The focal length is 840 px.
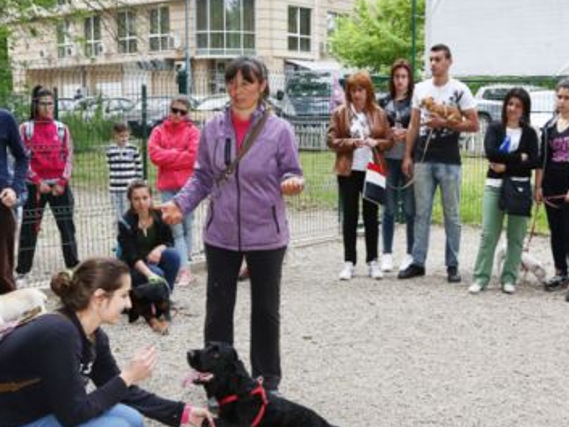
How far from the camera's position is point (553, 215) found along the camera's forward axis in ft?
27.4

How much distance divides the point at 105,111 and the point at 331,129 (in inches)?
125

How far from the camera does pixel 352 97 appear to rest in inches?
350

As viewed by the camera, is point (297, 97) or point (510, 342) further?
point (297, 97)

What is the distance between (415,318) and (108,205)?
4.35 m

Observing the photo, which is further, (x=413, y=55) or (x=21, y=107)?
(x=413, y=55)

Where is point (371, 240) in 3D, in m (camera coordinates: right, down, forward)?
(0.94, 0.30, 9.07)

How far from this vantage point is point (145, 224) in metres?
7.96

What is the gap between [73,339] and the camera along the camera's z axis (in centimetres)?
357

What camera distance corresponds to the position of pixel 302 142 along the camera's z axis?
1183cm

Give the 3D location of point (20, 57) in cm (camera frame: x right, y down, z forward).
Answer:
(-1154, -679, 3973)

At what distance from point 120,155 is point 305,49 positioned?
3755cm

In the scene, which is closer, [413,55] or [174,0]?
[413,55]

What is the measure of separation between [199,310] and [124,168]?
237 centimetres

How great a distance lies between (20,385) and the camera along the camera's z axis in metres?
3.61

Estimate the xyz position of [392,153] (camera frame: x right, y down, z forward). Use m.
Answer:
(1.19, -0.65, 9.25)

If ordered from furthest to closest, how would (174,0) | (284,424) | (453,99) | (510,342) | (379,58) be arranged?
1. (174,0)
2. (379,58)
3. (453,99)
4. (510,342)
5. (284,424)

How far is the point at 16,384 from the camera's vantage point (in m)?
3.61

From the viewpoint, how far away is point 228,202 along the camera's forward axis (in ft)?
16.8

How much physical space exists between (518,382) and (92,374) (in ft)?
10.1

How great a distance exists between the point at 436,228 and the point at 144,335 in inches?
247

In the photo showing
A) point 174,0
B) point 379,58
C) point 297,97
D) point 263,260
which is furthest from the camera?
point 174,0

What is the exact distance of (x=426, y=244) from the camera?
30.1ft
